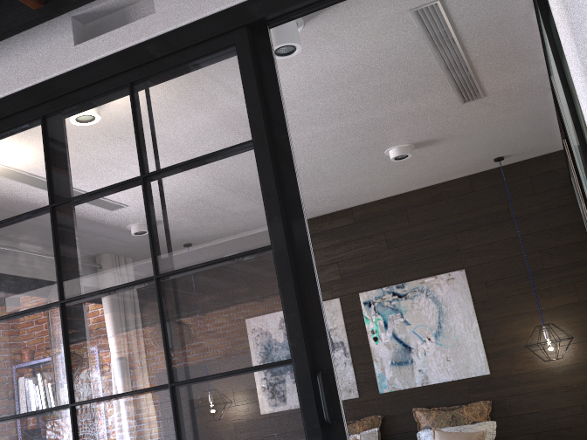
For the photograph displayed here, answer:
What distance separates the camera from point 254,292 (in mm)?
2562

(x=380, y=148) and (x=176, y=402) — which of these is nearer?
(x=176, y=402)

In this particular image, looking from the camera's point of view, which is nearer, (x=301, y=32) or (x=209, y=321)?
(x=209, y=321)

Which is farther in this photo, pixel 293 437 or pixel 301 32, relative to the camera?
pixel 301 32

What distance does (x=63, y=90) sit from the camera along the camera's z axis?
2.98 meters

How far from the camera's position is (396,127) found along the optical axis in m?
5.15

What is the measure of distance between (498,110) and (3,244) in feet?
11.3

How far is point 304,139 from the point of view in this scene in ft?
16.5

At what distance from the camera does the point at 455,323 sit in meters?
6.47

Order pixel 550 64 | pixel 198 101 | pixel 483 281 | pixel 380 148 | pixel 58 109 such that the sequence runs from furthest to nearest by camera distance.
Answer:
pixel 483 281 > pixel 380 148 > pixel 550 64 > pixel 58 109 > pixel 198 101

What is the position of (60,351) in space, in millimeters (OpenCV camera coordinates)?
(-854, 482, 2804)

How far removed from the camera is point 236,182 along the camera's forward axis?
2657 millimetres

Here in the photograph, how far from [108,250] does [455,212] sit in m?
4.34

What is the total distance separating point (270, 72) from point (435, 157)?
11.3 ft

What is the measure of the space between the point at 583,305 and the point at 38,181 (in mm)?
4606

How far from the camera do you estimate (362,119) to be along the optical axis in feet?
16.0

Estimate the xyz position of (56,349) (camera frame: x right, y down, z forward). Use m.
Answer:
(-0.87, 0.48, 2.81)

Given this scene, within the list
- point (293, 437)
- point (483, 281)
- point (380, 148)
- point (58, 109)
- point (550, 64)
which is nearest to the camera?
point (293, 437)

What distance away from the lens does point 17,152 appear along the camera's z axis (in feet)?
9.97

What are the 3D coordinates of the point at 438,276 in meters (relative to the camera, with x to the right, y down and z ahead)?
(1.21, 0.47, 6.58)

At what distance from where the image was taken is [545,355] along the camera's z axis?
602 centimetres

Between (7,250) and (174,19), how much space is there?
1105 mm

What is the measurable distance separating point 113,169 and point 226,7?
2.38 ft
